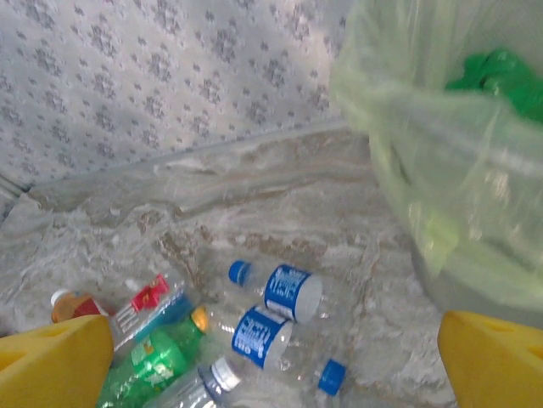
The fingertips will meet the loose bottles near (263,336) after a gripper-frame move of 1 centimetre to the left, 19 centimetres down and 17 centimetres forward.
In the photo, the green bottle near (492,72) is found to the right of the gripper.
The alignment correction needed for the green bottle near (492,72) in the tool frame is 18 centimetres right and 6 centimetres up.
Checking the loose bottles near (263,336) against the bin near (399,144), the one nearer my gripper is the bin.
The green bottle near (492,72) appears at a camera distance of 26 centimetres.
